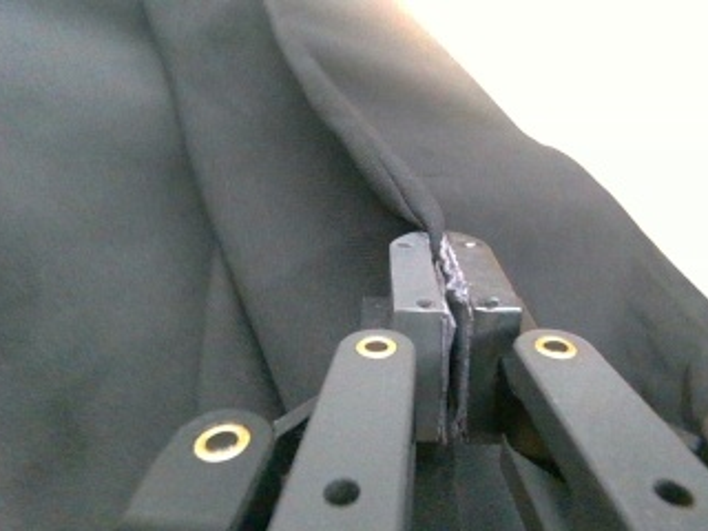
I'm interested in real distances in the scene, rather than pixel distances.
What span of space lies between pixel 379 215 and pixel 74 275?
10.8cm

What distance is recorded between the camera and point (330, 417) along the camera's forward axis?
61mm

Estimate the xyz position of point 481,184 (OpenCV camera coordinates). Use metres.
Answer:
(0.053, -0.034, 0.197)

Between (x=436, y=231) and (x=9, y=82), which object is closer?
(x=436, y=231)

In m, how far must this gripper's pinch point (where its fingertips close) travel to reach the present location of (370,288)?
0.05

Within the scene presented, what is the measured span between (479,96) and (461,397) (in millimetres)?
175

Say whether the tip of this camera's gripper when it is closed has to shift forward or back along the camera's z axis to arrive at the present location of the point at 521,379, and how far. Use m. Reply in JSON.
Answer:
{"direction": "back", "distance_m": 0.042}

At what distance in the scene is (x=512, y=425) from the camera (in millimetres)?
79

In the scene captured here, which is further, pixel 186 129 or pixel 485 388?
pixel 186 129

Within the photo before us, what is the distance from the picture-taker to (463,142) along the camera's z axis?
8.24 inches

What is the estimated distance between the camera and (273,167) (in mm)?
187

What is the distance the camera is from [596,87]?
0.24m

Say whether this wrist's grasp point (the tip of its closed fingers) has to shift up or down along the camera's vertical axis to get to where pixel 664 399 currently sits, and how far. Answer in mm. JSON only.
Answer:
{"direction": "down", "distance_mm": 42}

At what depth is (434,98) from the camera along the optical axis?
217 mm

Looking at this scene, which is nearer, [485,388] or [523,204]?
[485,388]

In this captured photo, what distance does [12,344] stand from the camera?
0.517ft

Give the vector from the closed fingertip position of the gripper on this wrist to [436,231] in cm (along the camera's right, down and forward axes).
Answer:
(0.6, -1.7, 2.3)

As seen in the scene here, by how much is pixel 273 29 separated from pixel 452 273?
0.494 feet

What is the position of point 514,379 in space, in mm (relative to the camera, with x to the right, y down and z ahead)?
(25, 18, 73)

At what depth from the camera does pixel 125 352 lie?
168 mm

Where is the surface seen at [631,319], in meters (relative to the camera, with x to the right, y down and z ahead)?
(0.110, 0.021, 0.182)

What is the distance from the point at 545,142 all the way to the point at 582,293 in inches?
2.98

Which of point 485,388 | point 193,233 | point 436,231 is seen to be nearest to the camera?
point 485,388

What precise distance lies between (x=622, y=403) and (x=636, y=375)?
5.43 inches

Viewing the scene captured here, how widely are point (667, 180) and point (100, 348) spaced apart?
249 millimetres

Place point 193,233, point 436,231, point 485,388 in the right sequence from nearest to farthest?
point 485,388
point 436,231
point 193,233

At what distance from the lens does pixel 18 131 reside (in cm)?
18.8
